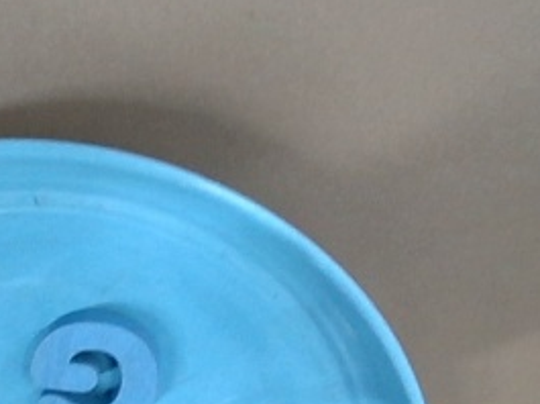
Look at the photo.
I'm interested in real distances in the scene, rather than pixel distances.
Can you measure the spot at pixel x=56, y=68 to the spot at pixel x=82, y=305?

5.8 cm

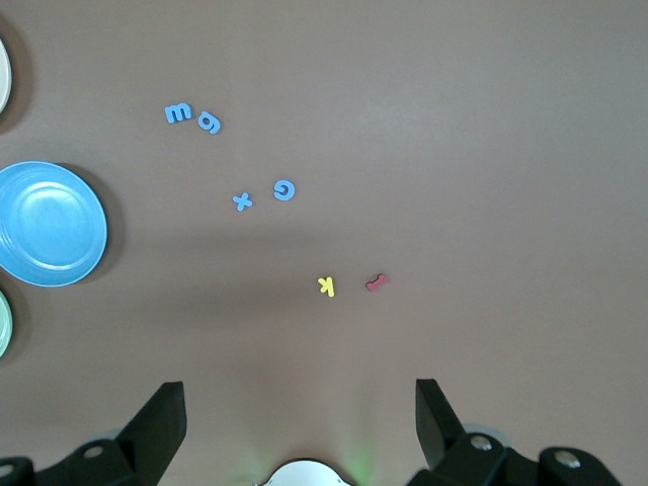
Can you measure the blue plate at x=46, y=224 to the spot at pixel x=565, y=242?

83.8 cm

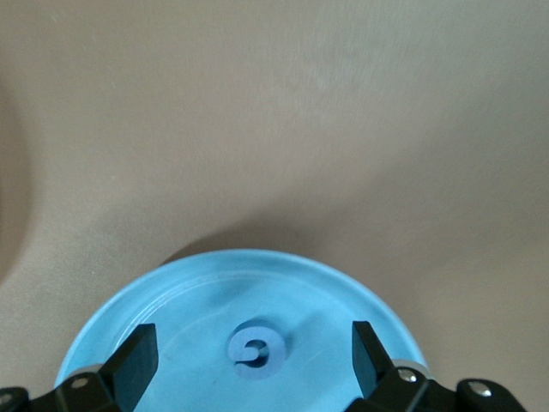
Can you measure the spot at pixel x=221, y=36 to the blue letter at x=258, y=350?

16.7 cm

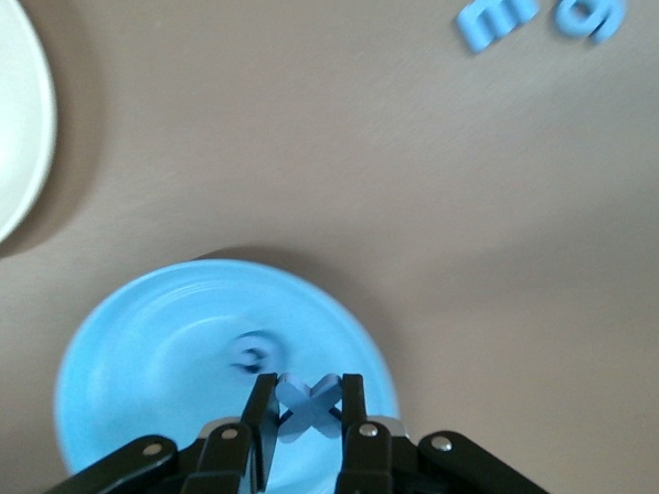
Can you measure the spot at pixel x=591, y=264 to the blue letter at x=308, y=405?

19.6 cm

